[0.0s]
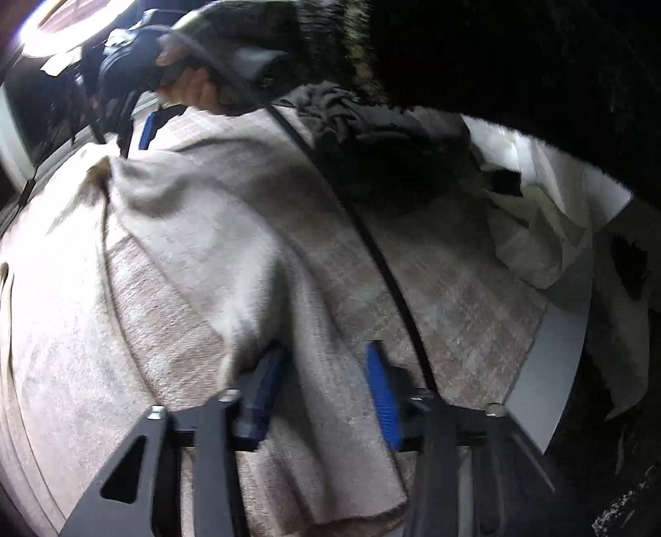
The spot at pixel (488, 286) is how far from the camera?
roughly 0.171 m

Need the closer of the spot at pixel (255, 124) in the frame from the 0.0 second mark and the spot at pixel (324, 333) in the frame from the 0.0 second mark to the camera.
the spot at pixel (324, 333) in the frame from the 0.0 second mark

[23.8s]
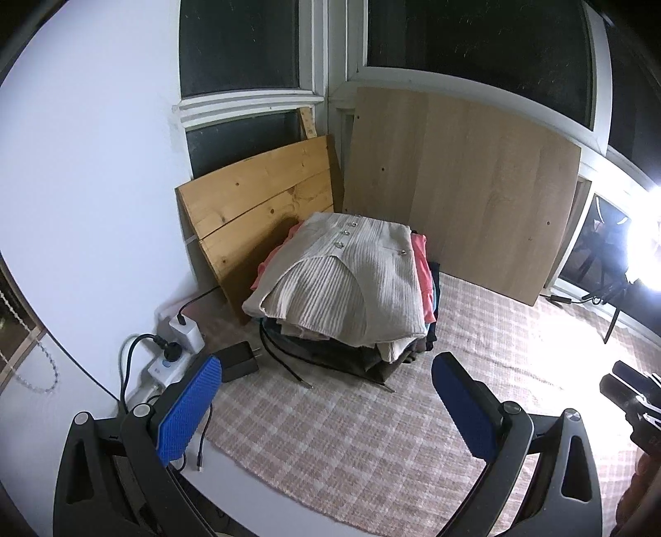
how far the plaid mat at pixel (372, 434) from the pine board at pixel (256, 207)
roughly 0.437 m

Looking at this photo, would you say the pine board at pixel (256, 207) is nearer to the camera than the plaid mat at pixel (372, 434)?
no

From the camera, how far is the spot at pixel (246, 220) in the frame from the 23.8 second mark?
roughly 0.453 m

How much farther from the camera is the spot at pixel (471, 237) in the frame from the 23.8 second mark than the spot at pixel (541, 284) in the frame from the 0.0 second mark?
0.334 m

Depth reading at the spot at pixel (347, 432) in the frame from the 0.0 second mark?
roughly 0.114 m

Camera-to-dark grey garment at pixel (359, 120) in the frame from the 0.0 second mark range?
roughly 0.192 m

